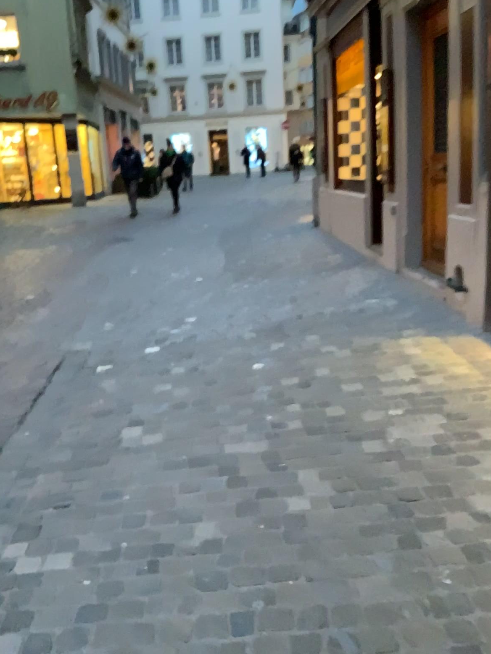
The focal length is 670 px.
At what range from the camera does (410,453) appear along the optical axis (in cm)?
278

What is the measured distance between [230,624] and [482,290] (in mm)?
3153

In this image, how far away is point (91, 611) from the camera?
6.50ft

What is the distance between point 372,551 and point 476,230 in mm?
2808

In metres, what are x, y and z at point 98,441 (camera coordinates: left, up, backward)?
(0.69, -0.53, -3.15)

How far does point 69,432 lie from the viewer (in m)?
3.27

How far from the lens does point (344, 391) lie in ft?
11.5

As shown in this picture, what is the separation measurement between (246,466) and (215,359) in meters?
1.47

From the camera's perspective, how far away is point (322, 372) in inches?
150

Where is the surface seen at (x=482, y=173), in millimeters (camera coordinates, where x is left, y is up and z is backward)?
(-1506, 972, -4288)

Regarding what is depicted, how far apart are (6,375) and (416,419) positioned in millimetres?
2444

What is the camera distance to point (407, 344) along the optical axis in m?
4.18

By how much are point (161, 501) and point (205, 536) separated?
1.03ft

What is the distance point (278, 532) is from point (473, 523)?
0.65 meters

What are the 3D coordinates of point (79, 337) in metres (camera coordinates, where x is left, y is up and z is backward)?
(1.19, -0.08, -4.81)

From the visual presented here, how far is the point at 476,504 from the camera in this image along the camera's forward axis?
7.78 feet

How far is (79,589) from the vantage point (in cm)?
209

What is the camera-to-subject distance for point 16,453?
10.1ft
